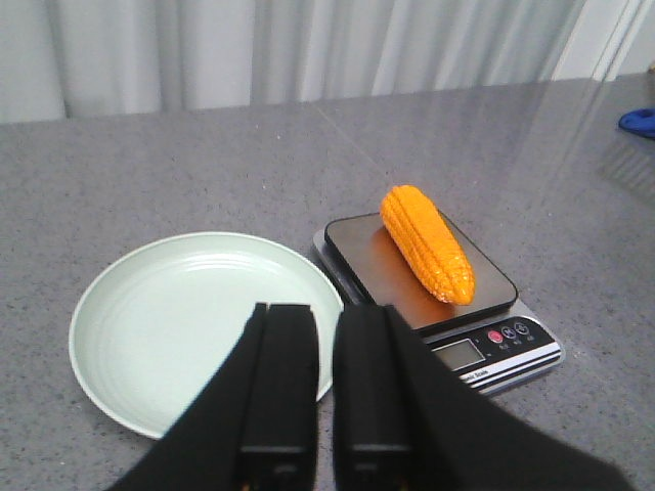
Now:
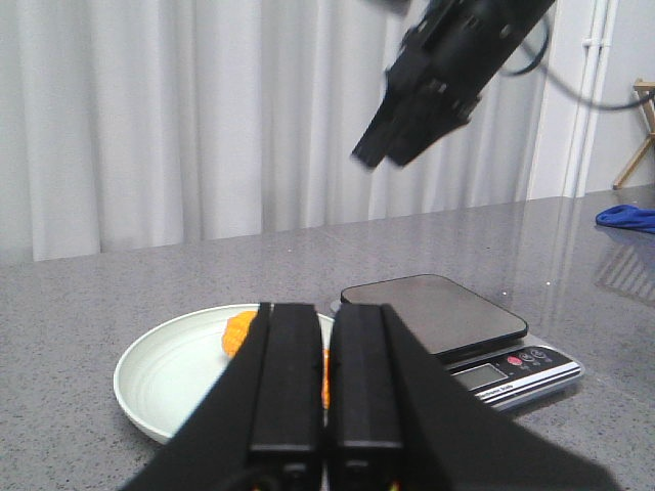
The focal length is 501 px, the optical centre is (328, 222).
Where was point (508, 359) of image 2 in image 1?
[488, 334]
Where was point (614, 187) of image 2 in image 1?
[649, 71]
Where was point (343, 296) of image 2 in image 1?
[327, 232]
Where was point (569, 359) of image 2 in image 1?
[552, 338]
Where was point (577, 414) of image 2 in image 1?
[546, 401]
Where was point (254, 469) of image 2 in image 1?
on the gripper
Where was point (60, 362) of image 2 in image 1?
[17, 284]
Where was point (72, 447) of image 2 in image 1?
[28, 406]
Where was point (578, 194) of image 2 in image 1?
[609, 77]
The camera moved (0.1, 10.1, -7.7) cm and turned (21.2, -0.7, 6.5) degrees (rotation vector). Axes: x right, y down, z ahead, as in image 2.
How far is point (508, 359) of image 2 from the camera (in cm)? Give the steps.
In image 1: (488, 334)
Lens distortion: small
Corrected for the turn = (488, 334) rotated by (-21.2, 0.7, -6.5) degrees = (547, 533)
Parallax in y = 533 - 359 = 174 px
Pixels from centre = 533 - 222 = 311 px
Depth = (focal length * move down - pixels from centre * move ahead) / parallax = (501 * 10.1 - 311 * (-7.7)) / 174 = (5060.1 - (-2394.7)) / 174 = 7454.8 / 174 = 42.8 cm
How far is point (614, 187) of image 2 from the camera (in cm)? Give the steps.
In image 1: (649, 71)
Lens distortion: small
Corrected for the turn = (649, 71) rotated by (-21.2, 0.7, -6.5) degrees = (633, 226)
Parallax in y = 226 - 187 = 39 px
Pixels from centre = 226 - 222 = 4 px
Depth = (focal length * move down - pixels from centre * move ahead) / parallax = (501 * 10.1 - 4 * (-7.7)) / 39 = (5060.1 - (-30.8)) / 39 = 5090.9 / 39 = 130.5 cm
